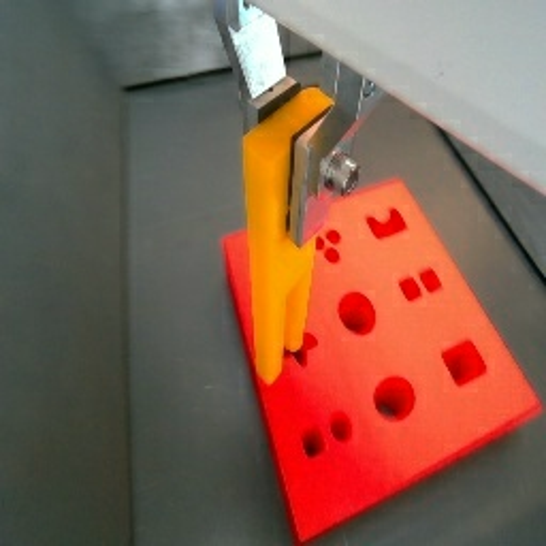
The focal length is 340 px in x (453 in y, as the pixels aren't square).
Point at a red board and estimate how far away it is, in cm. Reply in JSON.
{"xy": [406, 363], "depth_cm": 30.4}
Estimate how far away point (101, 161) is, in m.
0.451
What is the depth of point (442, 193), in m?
0.474
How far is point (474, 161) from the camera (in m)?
0.487
